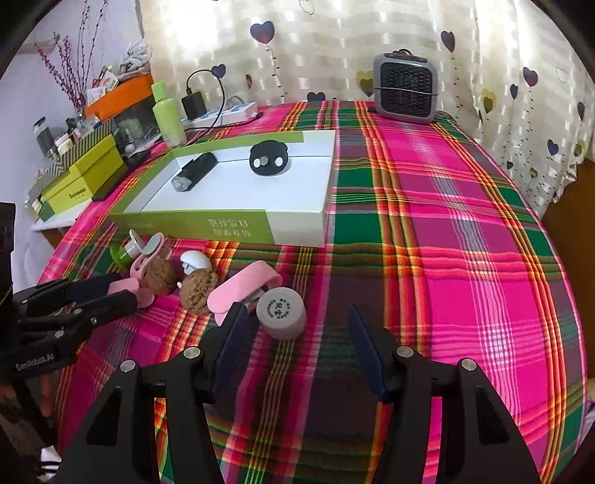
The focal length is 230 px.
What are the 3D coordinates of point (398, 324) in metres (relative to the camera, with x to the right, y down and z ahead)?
(0.061, 0.044, 0.121)

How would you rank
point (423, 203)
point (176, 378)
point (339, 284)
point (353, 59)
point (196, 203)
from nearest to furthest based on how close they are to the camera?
point (176, 378)
point (339, 284)
point (423, 203)
point (196, 203)
point (353, 59)

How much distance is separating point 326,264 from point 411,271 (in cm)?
6.0

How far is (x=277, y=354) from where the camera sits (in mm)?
122

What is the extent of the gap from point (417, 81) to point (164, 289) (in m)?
0.451

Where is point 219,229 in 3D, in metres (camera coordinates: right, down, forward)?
(-0.062, -0.016, 0.178)

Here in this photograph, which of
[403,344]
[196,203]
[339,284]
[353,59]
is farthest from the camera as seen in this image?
[353,59]

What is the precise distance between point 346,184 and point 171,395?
0.711ft

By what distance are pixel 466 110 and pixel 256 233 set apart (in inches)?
24.27

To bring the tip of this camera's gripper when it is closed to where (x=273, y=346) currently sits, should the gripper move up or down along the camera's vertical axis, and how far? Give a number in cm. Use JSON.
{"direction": "down", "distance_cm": 2.0}

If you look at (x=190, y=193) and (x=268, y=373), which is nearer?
(x=268, y=373)

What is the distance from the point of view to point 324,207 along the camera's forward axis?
0.158 m

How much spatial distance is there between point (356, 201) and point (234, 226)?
0.108 meters

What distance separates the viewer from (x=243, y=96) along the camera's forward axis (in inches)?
20.24

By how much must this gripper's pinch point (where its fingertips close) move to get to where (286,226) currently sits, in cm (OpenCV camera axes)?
(-0.8, -5.3, 3.0)

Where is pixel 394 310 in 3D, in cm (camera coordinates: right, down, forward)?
(6.1, 3.7, 12.8)

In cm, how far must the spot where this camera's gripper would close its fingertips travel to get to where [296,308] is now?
1.0

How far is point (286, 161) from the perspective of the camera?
232 mm

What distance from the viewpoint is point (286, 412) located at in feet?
0.324

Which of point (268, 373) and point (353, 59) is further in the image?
point (353, 59)

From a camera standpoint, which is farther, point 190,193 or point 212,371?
point 190,193

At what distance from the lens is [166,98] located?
1.057ft

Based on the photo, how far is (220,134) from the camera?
1.257 feet

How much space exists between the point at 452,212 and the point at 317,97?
0.463m

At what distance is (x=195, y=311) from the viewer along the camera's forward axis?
0.134m

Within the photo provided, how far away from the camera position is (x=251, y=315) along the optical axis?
14.1cm

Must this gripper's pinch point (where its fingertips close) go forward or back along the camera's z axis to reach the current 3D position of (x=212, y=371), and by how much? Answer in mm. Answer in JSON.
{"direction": "back", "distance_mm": 60}
